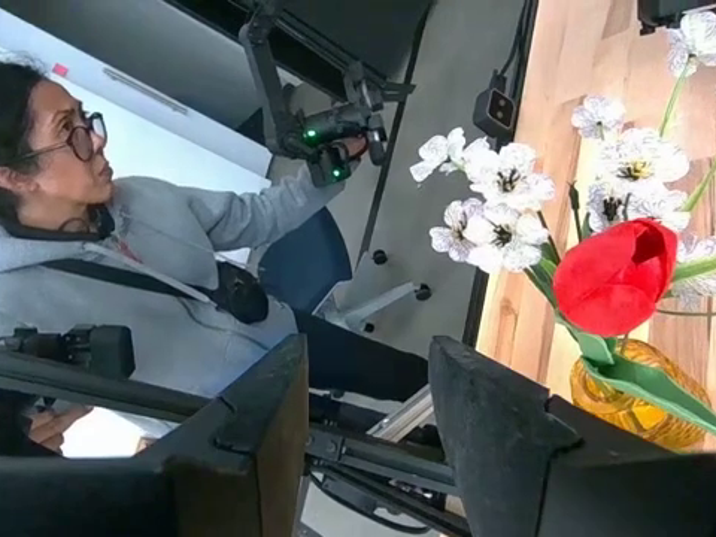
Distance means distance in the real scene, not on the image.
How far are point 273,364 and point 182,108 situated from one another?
3.468m

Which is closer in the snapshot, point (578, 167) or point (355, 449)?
point (355, 449)

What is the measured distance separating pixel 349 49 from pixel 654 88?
2.582 meters

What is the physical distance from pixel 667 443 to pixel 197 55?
3.249m

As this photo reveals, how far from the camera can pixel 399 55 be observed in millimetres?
2786

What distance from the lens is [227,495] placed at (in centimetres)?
4.7

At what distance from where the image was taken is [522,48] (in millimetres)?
681

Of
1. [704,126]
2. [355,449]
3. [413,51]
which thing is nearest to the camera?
[355,449]

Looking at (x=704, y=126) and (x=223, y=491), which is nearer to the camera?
(x=223, y=491)

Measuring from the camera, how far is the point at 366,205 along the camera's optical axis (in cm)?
247.6

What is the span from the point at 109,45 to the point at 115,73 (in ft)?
0.537

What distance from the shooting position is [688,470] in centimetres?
4.0

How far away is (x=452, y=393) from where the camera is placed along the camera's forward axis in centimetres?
8.9

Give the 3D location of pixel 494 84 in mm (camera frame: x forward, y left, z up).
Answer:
(628, -174, 237)

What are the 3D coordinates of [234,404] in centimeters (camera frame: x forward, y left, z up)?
(7.0, 1.8, -2.0)

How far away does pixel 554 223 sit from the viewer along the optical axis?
1.755 feet

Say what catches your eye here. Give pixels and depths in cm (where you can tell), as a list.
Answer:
- red tulip [612, 276]: 14.1 cm
- seated person [127, 255]

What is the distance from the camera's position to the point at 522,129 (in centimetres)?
62.4
